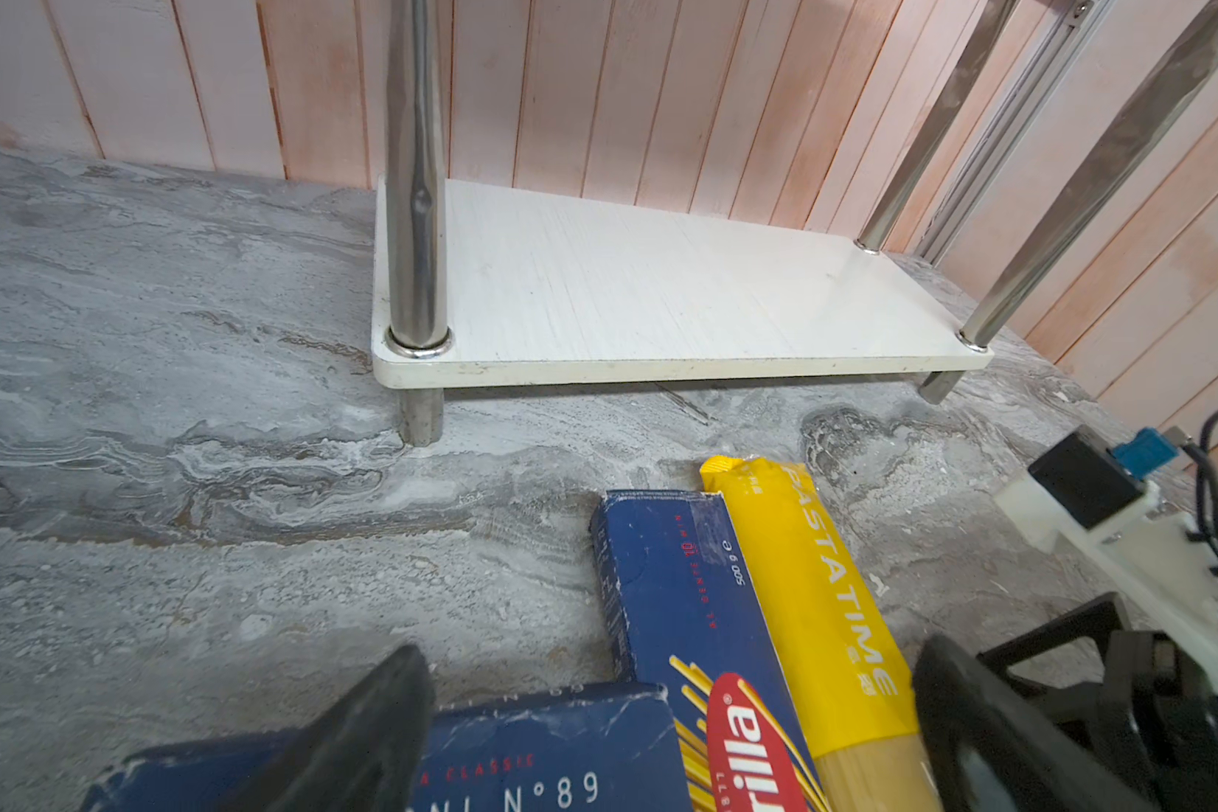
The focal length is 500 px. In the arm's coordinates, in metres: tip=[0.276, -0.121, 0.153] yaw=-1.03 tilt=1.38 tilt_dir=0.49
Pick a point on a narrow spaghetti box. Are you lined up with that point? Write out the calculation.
Narrow spaghetti box: at (688, 630)
Spot straight below the gripper: (593, 799)
Offset right in the image ≈ 0.038 m
Offset up in the image ≈ 0.063 m
Image right, in the arm's axes = (cos(yaw), sin(yaw)) = (cos(-1.03), sin(-1.03)) = (0.515, -0.857)
Image up, in the arm's axes = (-sin(yaw), cos(yaw)) = (0.857, 0.515)
Move = offset right · image right + offset up · image up = 0.038 · (0.515, -0.857) + 0.063 · (0.857, 0.515) = (0.074, 0.000) m
Target = tip + move = (0.276, -0.121) + (0.074, 0.000) = (0.350, -0.121) m
Distance to move = √(0.074² + 0.000²) = 0.074 m
Lined up (within 0.02 m)? 0.074 ≥ 0.02, so no
